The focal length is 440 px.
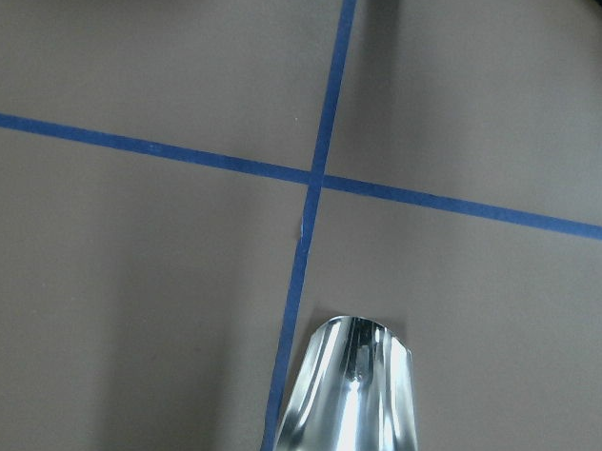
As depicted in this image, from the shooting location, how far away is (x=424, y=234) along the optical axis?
0.332 m

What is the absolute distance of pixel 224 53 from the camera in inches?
12.96

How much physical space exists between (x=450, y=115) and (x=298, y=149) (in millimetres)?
118

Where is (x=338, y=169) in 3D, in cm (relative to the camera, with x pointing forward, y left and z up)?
(33.1, -2.8, 4.2)

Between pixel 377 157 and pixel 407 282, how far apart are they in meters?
0.097

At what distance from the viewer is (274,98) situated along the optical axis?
33.0cm

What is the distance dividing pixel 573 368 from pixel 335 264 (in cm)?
19.8

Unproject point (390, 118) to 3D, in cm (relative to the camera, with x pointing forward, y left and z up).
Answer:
(33.3, -6.7, 8.1)

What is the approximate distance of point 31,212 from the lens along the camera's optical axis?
32.3 cm

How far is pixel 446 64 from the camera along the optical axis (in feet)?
1.097

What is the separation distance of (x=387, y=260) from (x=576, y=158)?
6.54 inches

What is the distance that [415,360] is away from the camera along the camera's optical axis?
0.332 m

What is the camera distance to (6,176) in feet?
1.061

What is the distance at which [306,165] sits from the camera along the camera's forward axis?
0.330 m

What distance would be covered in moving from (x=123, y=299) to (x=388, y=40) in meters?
0.277

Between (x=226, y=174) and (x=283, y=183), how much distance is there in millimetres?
43

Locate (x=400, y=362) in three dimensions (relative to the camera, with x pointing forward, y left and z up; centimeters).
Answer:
(31.9, -7.2, -10.0)

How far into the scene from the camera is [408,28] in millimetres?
334
